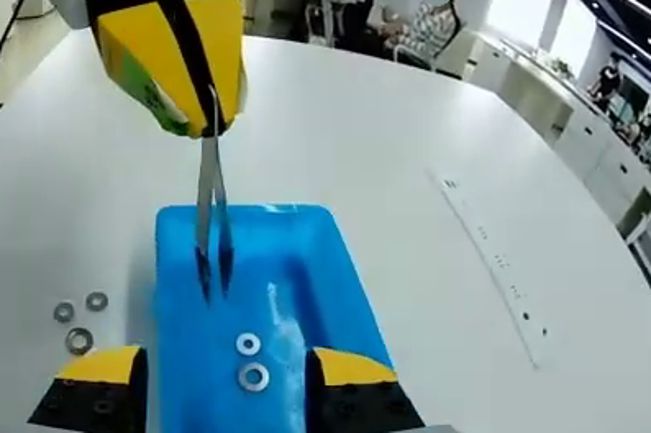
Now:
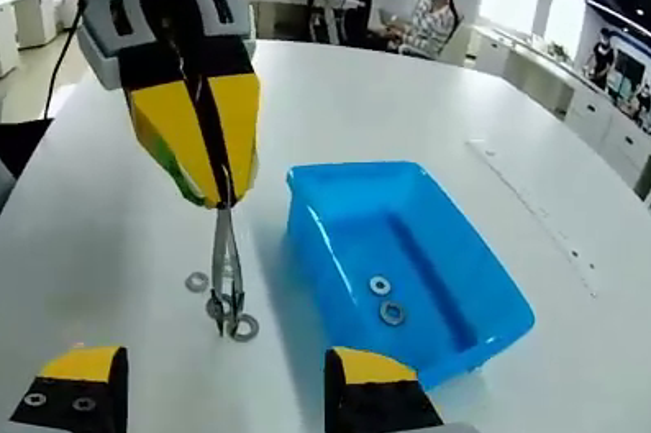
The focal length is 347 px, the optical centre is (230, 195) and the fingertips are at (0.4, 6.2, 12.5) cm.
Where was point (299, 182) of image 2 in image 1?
[164, 228]
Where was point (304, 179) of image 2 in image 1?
[173, 222]
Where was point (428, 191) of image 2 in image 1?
[330, 240]
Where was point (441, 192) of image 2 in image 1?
[342, 243]
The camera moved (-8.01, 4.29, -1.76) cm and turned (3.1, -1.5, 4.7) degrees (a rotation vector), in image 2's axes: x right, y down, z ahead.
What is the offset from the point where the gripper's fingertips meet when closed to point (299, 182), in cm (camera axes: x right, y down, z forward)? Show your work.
Match in image 1: (164, 228)
Lens distortion: small
With the camera's turn undone = (164, 228) rotated by (-3.1, 1.5, -4.7) degrees = (177, 252)
Disparity in x = 177 - 299 = -122 px
Pixels from centre = 177 - 230 = -53 px
Depth = (focal length * move right - pixels from centre * move ahead) / disparity = (347 * (-8.01) - (-53) * (-1.76)) / (-122) = (-2779.47 - 93.28) / (-122) = -2872.75 / (-122) = 23.5 cm
Right of the camera = (x - centre x) * depth / focal length = (299 - 230) * 23.5 / 347 = 4.7 cm
Down from the camera = (y - centre y) * depth / focal length = (182 - 195) * 23.5 / 347 = -0.9 cm
From the fingertips = (right, down, depth) - fingertips = (4.7, -0.9, 23.5) - (0.4, 6.2, 12.5) = (4.3, -7.1, 11.0) cm
Would the fingertips close on that exact spot? no
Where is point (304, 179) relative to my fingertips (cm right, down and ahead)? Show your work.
Match in image 1: (173, 222)
Lens distortion: small
With the camera's turn undone = (173, 222) rotated by (-3.1, 1.5, -4.7) degrees = (185, 245)
Disparity in x = 185 - 304 = -119 px
Pixels from centre = 185 - 230 = -45 px
Depth = (focal length * move right - pixels from centre * move ahead) / disparity = (347 * (-8.01) - (-45) * (-1.76)) / (-119) = (-2779.47 - 79.2) / (-119) = -2858.67 / (-119) = 24.0 cm
Right of the camera = (x - centre x) * depth / focal length = (304 - 230) * 24.0 / 347 = 5.1 cm
Down from the camera = (y - centre y) * depth / focal length = (179 - 195) * 24.0 / 347 = -1.1 cm
From the fingertips = (right, down, depth) - fingertips = (5.1, -1.1, 24.0) - (0.4, 6.2, 12.5) = (4.7, -7.3, 11.5) cm
Would the fingertips close on that exact spot? no
